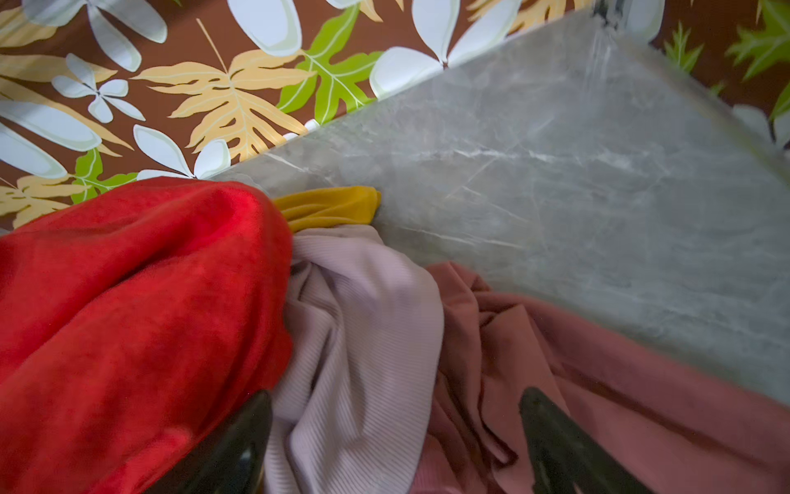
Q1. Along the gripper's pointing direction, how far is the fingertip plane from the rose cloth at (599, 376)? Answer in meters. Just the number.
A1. 0.049

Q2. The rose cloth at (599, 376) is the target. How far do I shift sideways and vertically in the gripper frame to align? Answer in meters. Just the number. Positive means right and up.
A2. 0.120, -0.047

